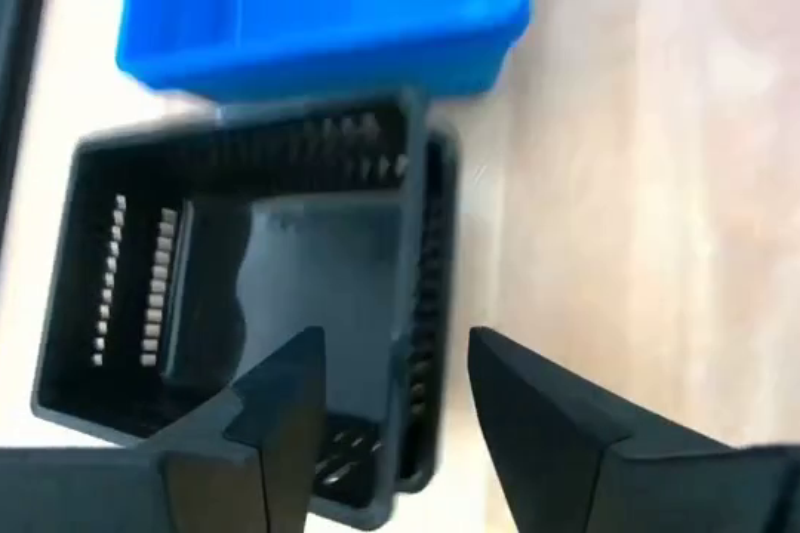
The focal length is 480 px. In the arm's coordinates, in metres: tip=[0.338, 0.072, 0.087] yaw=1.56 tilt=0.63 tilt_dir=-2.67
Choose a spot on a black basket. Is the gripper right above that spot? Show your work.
Black basket: at (233, 282)
Going straight down, the gripper lands at: (425, 357)
Error right in the picture: about -0.102 m
Error up in the picture: about 0.038 m
Picture right, in the arm's axes = (cos(yaw), sin(yaw)) = (cos(1.56), sin(1.56)) = (0.011, 1.000)
Picture up, in the arm's axes = (-sin(yaw), cos(yaw)) = (-1.000, 0.011)
Move = error right * picture right + error up * picture up = -0.102 * (0.011, 1.000) + 0.038 * (-1.000, 0.011) = (-0.039, -0.102) m
Goal = tip + move = (0.338, 0.072) + (-0.039, -0.102) = (0.299, -0.030) m
Distance to move = sqrt((-0.039)^2 + (-0.102)^2) = 0.109 m
Lined up (within 0.02 m)? 0.109 >= 0.02, so no
